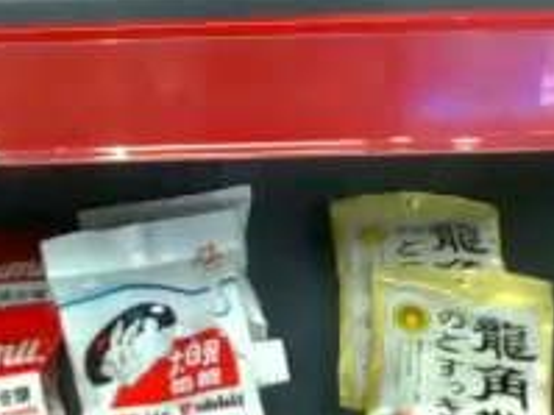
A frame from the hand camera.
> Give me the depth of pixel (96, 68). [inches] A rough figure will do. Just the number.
10
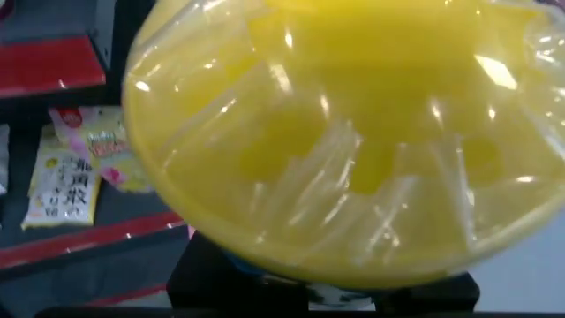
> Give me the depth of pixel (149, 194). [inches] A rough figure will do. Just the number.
25
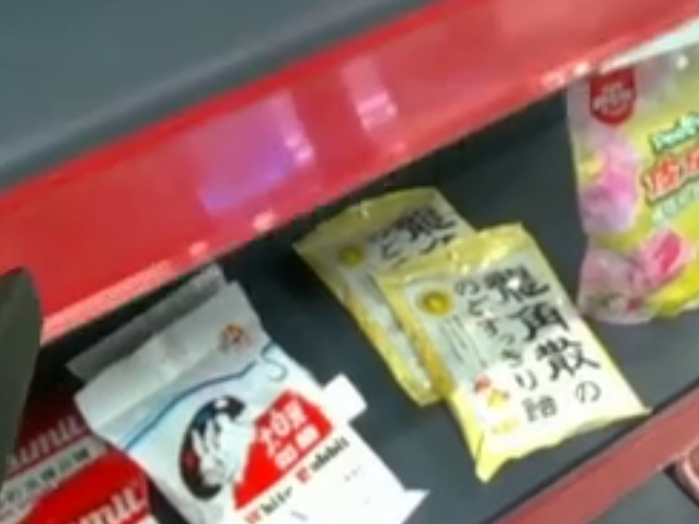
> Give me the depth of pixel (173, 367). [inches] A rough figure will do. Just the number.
25
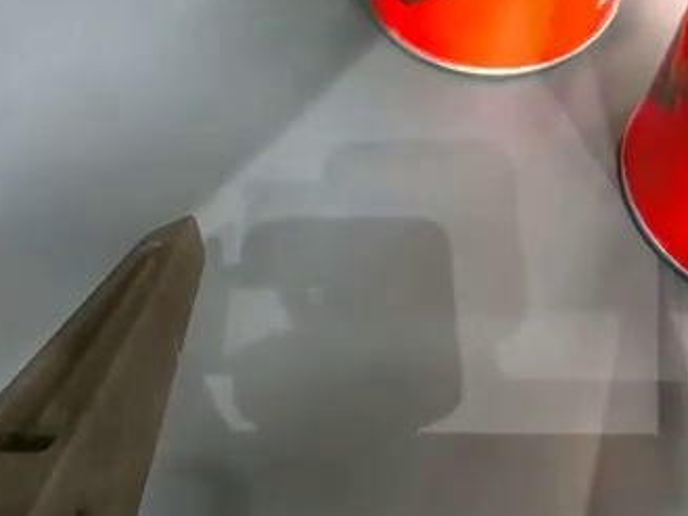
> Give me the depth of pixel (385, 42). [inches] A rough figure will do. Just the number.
7
